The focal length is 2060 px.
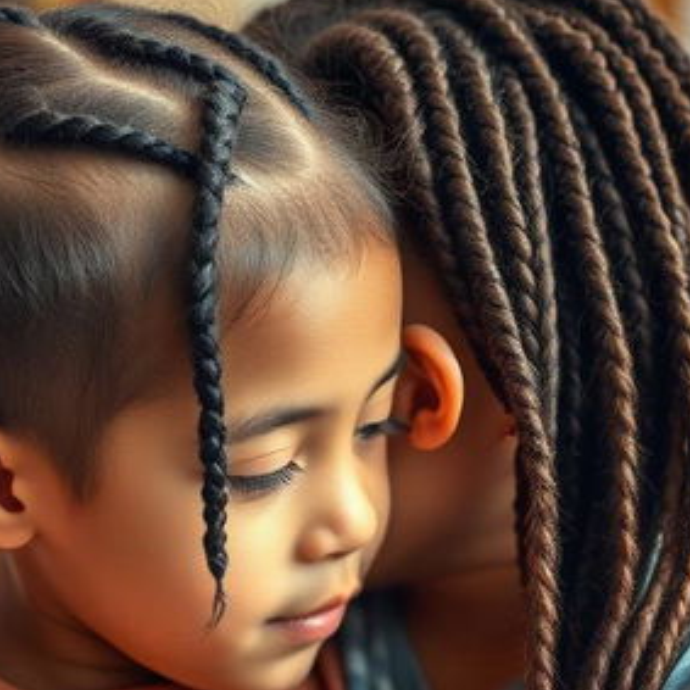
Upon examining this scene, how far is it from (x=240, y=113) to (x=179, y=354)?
0.35 ft

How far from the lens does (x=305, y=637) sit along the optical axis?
867 mm

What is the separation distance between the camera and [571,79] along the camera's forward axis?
3.16 feet

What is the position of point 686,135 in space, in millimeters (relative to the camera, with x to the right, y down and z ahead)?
(157, -96, 958)

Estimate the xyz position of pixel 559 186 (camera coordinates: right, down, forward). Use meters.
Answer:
(0.10, -0.07, 0.94)

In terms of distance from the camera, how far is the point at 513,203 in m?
0.92

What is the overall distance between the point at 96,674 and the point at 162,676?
0.10 feet

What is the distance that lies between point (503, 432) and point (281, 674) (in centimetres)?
16

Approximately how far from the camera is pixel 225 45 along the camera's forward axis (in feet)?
2.96

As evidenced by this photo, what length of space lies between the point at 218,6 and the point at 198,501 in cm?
32

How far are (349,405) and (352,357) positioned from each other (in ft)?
0.06

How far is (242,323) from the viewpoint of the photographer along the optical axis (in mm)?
809

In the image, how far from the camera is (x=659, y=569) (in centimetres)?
89

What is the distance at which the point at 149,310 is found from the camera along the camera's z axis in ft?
2.63

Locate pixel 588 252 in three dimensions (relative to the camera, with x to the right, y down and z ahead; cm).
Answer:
(11, -4, 92)

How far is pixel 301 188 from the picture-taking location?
0.84 meters

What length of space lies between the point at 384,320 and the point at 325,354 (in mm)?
44

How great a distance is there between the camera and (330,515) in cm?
83

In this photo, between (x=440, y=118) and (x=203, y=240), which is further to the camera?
(x=440, y=118)
